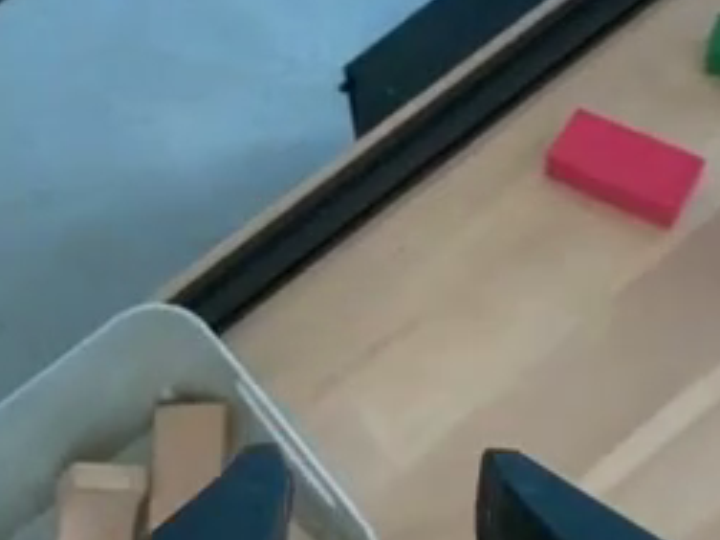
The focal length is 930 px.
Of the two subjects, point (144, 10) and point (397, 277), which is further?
point (144, 10)

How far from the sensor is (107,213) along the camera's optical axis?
1.437 metres

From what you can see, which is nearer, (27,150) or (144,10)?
(27,150)

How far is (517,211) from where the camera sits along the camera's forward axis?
426mm

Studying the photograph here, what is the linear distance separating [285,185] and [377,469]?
42.47 inches

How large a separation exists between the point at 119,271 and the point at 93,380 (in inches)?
42.46

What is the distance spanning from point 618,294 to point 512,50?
0.420 ft

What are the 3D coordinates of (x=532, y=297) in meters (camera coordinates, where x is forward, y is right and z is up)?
(0.406, 0.073, -0.012)

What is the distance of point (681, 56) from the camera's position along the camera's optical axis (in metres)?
0.455

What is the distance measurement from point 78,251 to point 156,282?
0.475 feet

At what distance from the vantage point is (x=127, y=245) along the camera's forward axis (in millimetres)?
1407

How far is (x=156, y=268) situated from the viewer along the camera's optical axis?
138.3cm

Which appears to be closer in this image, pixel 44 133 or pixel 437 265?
pixel 437 265

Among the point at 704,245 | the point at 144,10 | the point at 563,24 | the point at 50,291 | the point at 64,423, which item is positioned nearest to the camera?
the point at 64,423

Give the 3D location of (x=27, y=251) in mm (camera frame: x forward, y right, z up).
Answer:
(1420, -519, 29)

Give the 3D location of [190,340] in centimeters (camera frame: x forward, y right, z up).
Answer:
(33.5, -6.2, -2.6)

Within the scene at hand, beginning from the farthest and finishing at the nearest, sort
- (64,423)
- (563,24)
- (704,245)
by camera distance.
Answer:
(563,24)
(704,245)
(64,423)

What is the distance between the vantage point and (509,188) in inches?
16.98

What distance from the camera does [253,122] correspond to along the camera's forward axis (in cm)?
149.1

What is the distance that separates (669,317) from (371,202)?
0.448ft

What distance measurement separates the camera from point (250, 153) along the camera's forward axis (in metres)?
1.462

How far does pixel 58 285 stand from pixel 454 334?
3.622 ft

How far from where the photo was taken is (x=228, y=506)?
0.086 m
